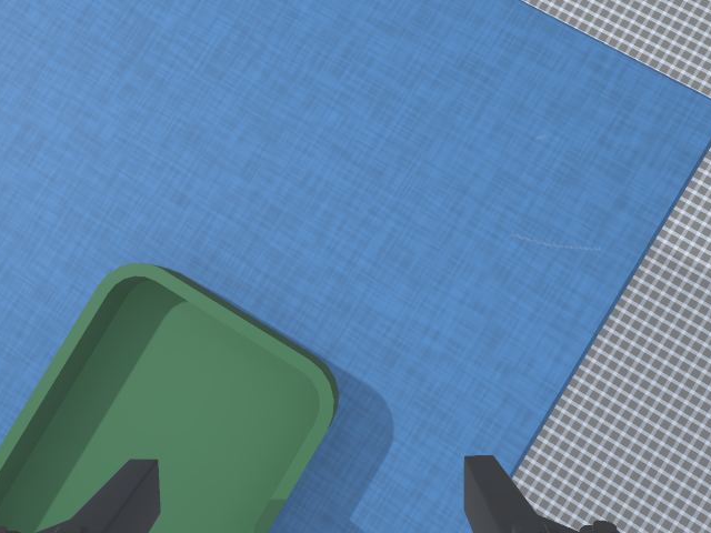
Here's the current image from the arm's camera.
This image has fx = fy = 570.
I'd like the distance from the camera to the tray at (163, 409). 20.1 cm
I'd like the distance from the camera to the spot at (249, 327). 18.8 cm
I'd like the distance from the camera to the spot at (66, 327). 21.0 cm
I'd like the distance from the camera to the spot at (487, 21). 21.0 cm
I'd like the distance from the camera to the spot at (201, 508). 19.7 cm
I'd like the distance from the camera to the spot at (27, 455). 20.1 cm
